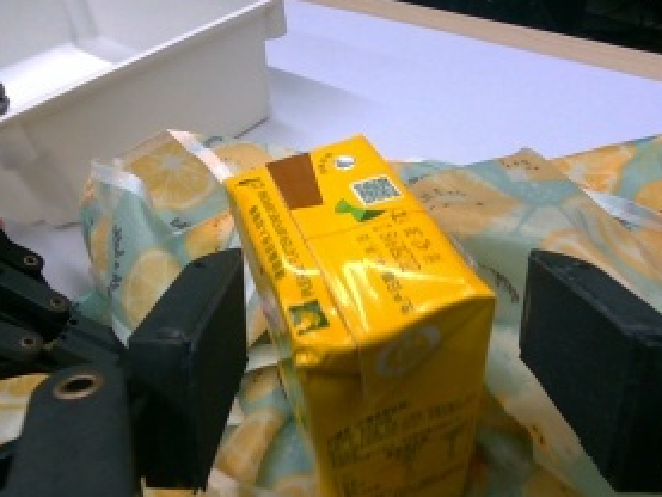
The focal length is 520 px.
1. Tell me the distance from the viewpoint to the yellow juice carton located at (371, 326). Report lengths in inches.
3.8
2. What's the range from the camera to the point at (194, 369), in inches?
2.7
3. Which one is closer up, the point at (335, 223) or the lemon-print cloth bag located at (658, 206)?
point at (335, 223)
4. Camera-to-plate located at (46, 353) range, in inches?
Not found.
